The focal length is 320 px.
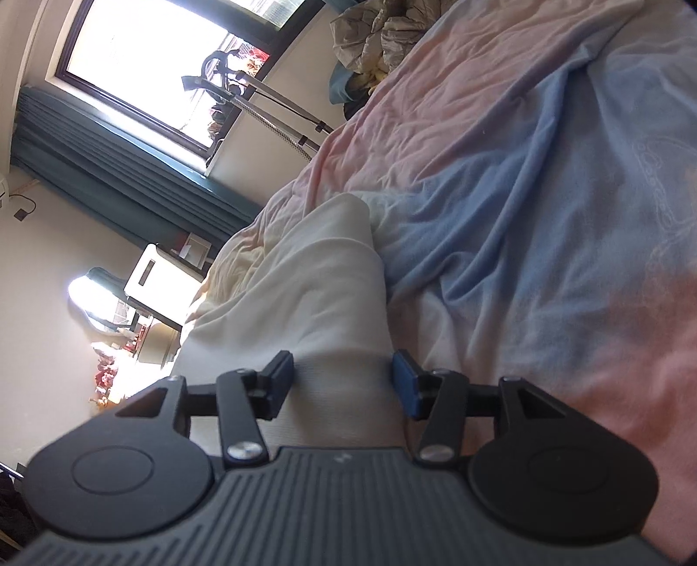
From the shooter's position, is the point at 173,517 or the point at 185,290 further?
the point at 185,290

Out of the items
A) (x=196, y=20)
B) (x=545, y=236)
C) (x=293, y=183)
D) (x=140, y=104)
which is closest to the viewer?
(x=545, y=236)

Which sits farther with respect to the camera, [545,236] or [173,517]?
[545,236]

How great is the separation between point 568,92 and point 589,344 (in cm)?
16.1

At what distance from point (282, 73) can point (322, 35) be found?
28.1 centimetres

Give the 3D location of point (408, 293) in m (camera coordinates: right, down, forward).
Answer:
(0.044, 0.008, 0.209)

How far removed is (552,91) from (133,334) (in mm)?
1856

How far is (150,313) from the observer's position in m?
1.24

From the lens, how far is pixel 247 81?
1.08m

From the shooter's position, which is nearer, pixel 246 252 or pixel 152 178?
pixel 246 252

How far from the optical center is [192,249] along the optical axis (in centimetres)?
173.7

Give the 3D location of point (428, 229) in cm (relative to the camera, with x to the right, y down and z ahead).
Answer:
(6.3, -3.7, 22.6)

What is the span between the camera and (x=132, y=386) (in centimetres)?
107.7

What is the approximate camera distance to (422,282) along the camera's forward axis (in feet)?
0.67

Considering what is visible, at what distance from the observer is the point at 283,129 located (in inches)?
52.02

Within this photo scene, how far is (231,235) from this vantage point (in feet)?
6.27

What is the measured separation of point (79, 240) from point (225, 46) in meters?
1.48

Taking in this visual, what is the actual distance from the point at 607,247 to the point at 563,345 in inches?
1.90

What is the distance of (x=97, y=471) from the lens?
41 millimetres

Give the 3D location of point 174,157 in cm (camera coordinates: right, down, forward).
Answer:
(-97.1, -71.8, 161.5)

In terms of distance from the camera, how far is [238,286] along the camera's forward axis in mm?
470

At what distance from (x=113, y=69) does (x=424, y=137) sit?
7.073 ft

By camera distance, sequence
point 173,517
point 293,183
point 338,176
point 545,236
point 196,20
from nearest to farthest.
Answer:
point 173,517, point 545,236, point 338,176, point 293,183, point 196,20
